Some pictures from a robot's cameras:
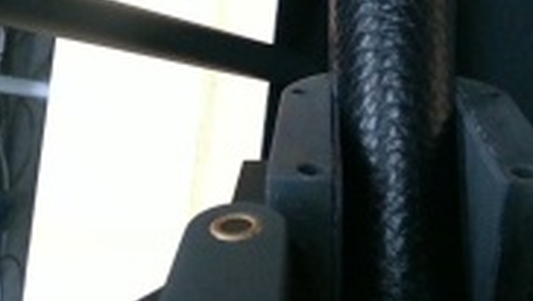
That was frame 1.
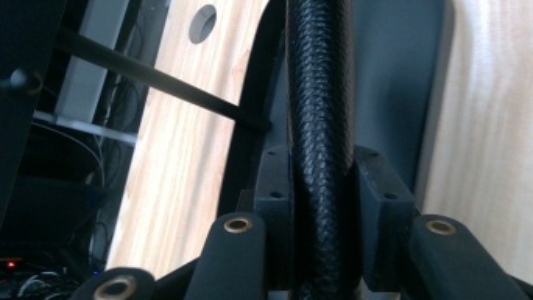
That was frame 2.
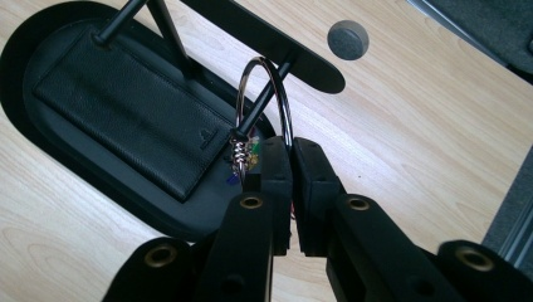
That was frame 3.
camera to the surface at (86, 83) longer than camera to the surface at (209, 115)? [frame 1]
yes
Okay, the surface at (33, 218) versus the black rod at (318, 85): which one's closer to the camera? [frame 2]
black rod at (318, 85)
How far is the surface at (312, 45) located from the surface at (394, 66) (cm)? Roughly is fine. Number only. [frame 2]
16
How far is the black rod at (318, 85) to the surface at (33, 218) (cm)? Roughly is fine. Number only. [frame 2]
173
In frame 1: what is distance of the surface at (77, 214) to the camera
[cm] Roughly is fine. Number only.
36
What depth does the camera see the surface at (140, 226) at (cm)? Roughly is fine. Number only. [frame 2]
41
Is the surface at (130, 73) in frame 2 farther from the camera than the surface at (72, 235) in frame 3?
no
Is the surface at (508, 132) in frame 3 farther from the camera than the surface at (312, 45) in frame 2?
yes
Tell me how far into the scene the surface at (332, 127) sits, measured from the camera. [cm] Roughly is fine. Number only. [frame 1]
9
